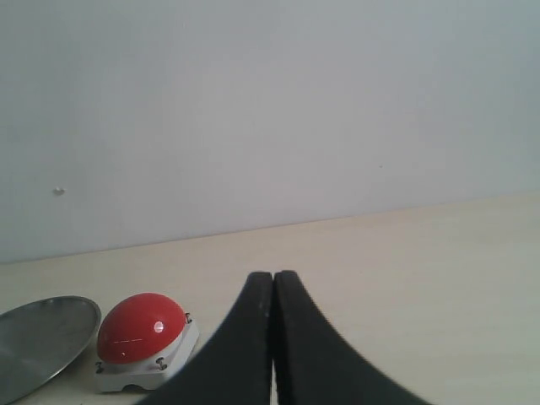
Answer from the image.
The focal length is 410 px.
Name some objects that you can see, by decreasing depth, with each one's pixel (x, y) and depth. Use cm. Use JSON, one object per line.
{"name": "gray metal bowl", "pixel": [39, 339], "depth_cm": 52.1}
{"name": "red dome push button", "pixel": [146, 338], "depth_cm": 40.0}

